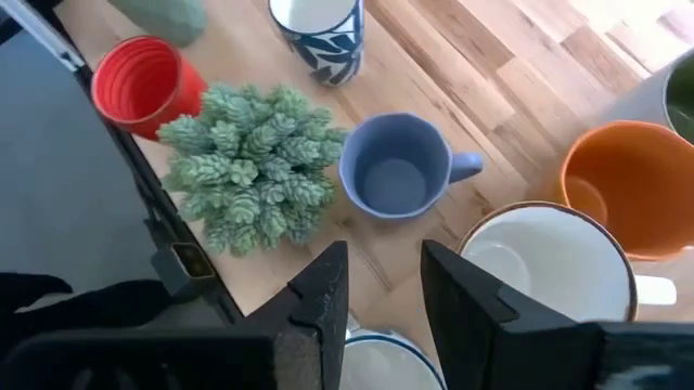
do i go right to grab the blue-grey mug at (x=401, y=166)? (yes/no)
Yes.
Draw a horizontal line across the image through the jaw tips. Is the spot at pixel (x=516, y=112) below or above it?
Above.
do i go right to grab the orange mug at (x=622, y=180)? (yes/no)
Yes.
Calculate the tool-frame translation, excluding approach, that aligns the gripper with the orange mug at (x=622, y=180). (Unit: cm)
Right: 19.7cm, then down: 2.8cm.
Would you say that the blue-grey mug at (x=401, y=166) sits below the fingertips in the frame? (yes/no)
No.
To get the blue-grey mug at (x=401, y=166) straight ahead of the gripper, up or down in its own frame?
Down.
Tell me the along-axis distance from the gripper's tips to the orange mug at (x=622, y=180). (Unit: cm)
16.1cm.
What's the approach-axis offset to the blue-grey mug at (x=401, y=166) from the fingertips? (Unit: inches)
10.4in.
